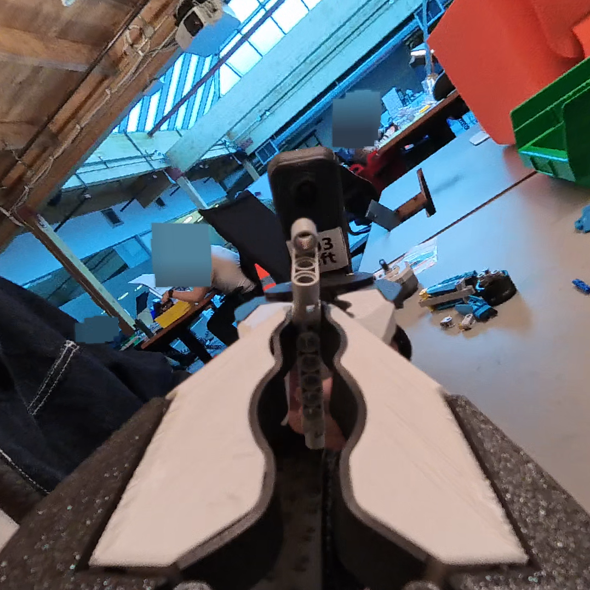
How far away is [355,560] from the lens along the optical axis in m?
0.067

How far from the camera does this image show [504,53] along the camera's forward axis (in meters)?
0.698

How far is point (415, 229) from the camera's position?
89.6cm

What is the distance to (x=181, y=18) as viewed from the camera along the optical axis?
15.573 ft

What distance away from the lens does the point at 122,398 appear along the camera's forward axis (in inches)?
15.49

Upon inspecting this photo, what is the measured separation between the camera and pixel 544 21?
2.001 ft

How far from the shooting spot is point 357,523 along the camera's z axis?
0.064m

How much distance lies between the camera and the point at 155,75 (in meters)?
5.215

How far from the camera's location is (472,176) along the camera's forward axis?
3.169 ft
